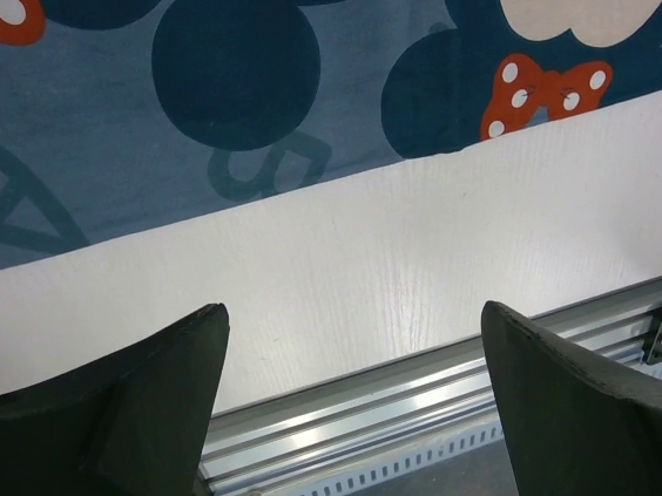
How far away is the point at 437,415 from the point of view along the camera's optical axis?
1.283 ft

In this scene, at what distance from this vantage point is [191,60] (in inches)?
7.75

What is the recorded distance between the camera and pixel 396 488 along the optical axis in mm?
436

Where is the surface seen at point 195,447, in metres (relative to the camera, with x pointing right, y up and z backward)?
(-0.035, -0.052, -0.120)

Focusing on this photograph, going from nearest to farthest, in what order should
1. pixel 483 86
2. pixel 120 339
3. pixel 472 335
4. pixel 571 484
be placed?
pixel 571 484 → pixel 483 86 → pixel 120 339 → pixel 472 335

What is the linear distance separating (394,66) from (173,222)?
0.134 metres

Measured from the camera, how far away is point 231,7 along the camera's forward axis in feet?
0.623

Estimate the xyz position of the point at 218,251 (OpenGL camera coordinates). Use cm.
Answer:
(-6.1, -0.2, -25.1)

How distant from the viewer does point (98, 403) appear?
7.7 centimetres

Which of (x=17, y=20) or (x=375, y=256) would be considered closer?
(x=17, y=20)

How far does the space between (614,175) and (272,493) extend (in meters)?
0.357

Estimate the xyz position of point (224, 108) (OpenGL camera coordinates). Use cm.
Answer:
(-4.8, 6.4, -21.1)

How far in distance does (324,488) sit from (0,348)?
0.913ft

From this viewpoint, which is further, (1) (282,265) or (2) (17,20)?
(1) (282,265)

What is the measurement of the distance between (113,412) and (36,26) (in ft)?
0.542

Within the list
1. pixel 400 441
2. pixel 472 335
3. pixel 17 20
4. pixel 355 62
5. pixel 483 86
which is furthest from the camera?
pixel 400 441

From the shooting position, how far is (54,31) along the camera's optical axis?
0.179 metres

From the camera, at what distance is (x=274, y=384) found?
321 mm

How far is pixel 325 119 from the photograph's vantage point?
0.741ft

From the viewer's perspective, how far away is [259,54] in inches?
7.97

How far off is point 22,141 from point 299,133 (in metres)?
0.119

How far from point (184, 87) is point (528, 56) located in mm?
173

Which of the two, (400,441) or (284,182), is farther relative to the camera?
(400,441)
